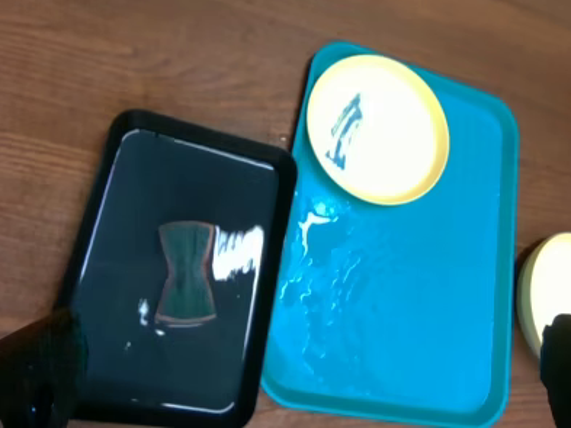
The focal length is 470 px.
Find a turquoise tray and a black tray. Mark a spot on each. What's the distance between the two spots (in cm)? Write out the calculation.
Turquoise tray: at (390, 348), depth ≈ 51.5 cm
Black tray: at (189, 180), depth ≈ 48.3 cm
Gap across the image ≈ 28.0 cm
Depth gap = 51.5 − 48.3 = 3.2 cm
Distance = √(gap across the image² + depth gap²) = √(28.0² + 3.2²) = 28.2 cm
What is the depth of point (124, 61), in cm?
49.3
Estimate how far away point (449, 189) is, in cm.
59.3
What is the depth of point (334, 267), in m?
0.516
